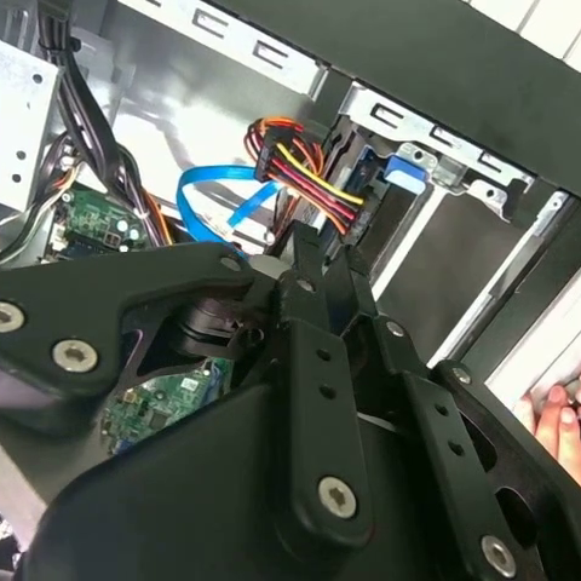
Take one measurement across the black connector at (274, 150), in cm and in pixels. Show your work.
Real size ≈ 2.5 cm
Edges: (263, 181), (283, 127)
Size in pixels = √((283 − 263)² + (181 − 127)²) = 58 px
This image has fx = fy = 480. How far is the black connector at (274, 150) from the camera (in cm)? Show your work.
Depth = focal length × real size / size in pixels = 480 × 2.5 / 58 = 20.7 cm
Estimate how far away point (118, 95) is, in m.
0.27
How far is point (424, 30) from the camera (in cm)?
15.9
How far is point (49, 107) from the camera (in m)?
0.18
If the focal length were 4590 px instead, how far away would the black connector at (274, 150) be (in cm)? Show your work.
Depth = focal length × real size / size in pixels = 4590 × 2.5 / 58 = 197.8 cm
